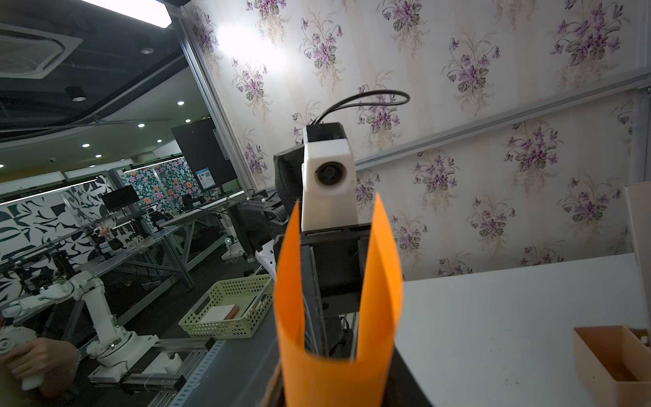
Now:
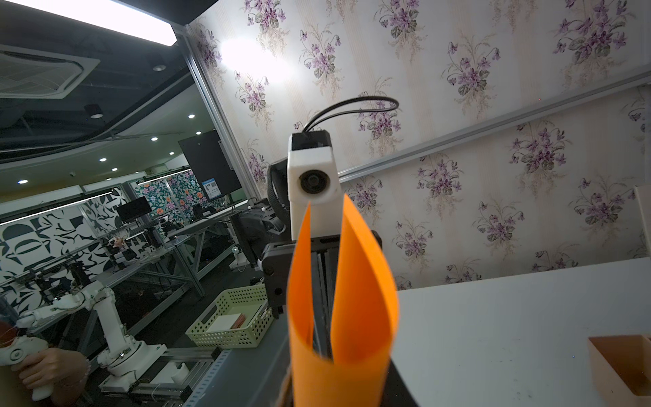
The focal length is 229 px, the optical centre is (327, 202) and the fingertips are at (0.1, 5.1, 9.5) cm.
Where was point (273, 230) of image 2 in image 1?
[275, 220]
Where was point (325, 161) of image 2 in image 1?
[343, 154]
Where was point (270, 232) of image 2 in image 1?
[272, 222]
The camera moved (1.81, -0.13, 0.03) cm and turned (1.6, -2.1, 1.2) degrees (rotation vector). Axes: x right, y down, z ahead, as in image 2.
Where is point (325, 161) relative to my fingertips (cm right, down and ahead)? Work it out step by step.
Same point in image 1: (343, 154)
Lens distortion: small
With the camera's turn undone = (343, 154) rotated by (-1.6, 2.1, -1.2) degrees = (350, 160)
Disparity in x = 350 - 325 = 25 px
Pixels from centre = 350 - 327 = 23 px
Depth = (focal length × move right - pixels from centre × move ahead) / disparity = (229 × 1.81 - 23 × 0.03) / 25 = (414.49 - 0.69) / 25 = 413.8 / 25 = 16.6 cm
Right of the camera ≈ -0.2 cm
Down from the camera ≈ -2.7 cm
From the fingertips = (right, down, depth) - fingertips = (-0.2, -2.7, 16.6) - (0.1, 5.1, 9.5) = (-0.3, -7.8, 7.1) cm
Is that point where the fingertips would close? no
